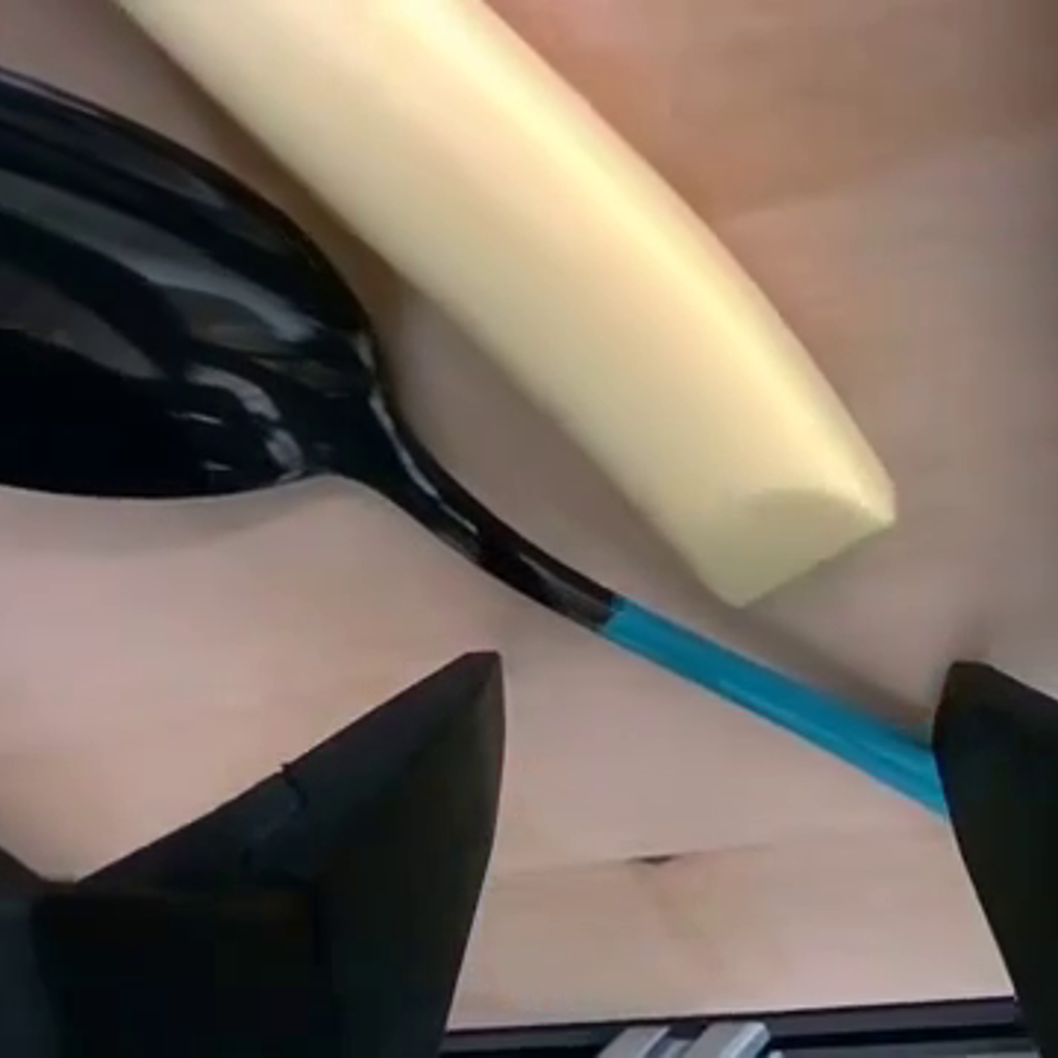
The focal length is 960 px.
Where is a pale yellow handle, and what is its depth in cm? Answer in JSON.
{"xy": [407, 104], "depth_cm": 6.6}
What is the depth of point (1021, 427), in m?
0.081
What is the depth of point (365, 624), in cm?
10.7
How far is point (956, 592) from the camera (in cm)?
9.3
